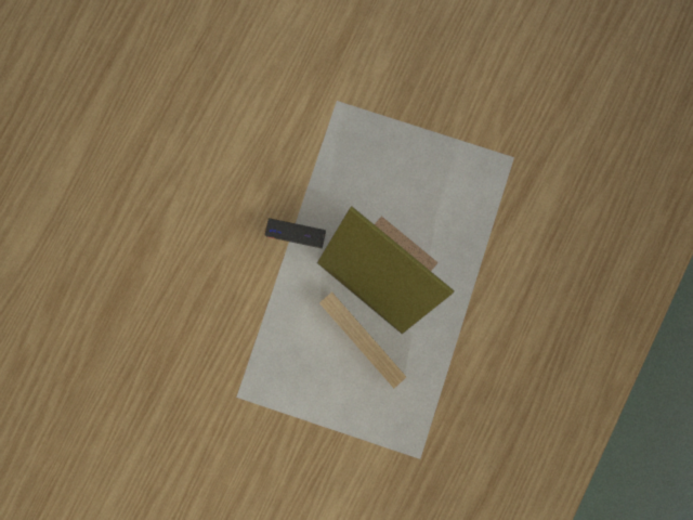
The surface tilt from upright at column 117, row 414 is 90°.
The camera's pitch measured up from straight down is 4°.
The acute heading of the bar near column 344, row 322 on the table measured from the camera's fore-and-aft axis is 38°.
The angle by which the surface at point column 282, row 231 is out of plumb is 89°.
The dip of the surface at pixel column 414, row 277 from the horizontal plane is 62°.
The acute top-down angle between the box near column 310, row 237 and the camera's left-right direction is 12°.
